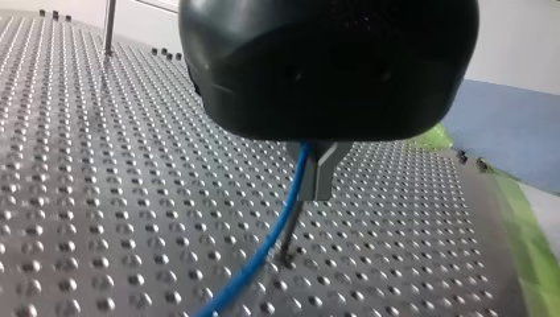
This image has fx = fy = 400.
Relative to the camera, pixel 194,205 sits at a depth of 26.3 cm.
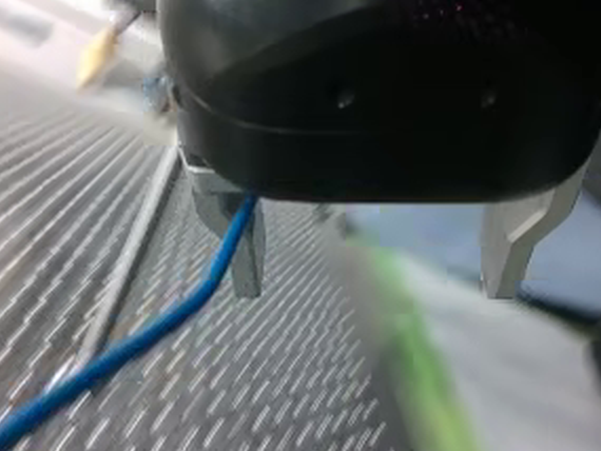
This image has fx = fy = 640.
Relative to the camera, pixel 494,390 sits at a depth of 42.8 cm.
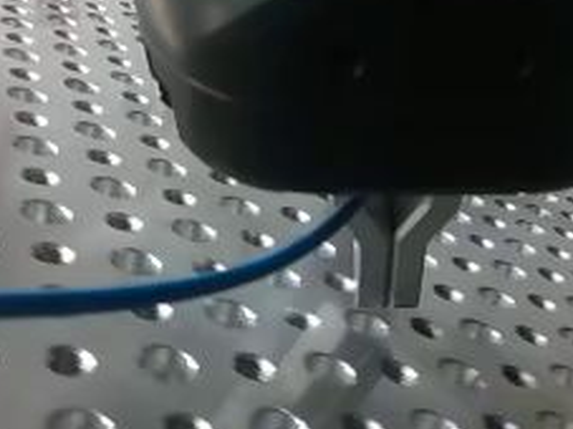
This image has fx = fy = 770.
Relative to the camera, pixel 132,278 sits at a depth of 13.5 cm.
